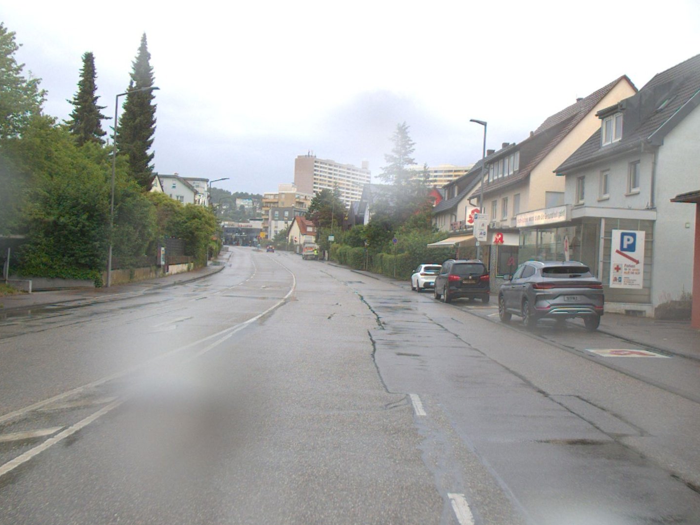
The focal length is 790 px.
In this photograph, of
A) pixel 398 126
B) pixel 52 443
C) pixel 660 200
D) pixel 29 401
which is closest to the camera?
pixel 52 443

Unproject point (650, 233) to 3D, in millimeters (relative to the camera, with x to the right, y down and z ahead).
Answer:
(10677, -1002, 27920)

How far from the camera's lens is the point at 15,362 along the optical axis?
38.5 ft

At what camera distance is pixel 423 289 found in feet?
141

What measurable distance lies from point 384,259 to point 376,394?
198 feet

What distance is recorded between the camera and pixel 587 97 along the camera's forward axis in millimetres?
49794

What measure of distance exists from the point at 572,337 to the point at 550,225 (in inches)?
746

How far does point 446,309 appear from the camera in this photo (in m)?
27.6

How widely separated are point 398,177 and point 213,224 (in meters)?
20.3

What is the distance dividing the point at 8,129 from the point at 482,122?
2106 cm

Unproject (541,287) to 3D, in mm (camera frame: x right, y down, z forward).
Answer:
(4750, 576, 19542)

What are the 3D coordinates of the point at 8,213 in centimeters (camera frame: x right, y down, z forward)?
(-1201, -164, 2806)

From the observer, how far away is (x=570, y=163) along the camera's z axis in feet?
119

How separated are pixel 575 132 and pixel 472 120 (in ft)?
33.2

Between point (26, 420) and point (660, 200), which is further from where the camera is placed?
point (660, 200)

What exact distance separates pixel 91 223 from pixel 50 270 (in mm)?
2619

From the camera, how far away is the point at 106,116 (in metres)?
74.3

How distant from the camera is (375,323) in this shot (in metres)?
20.6

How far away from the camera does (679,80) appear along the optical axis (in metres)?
32.0

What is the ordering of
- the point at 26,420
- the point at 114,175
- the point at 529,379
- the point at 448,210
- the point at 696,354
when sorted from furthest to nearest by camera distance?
the point at 448,210 → the point at 114,175 → the point at 696,354 → the point at 529,379 → the point at 26,420

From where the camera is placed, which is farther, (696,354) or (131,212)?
(131,212)

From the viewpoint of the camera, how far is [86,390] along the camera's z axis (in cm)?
950

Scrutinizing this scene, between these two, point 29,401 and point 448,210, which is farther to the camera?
point 448,210
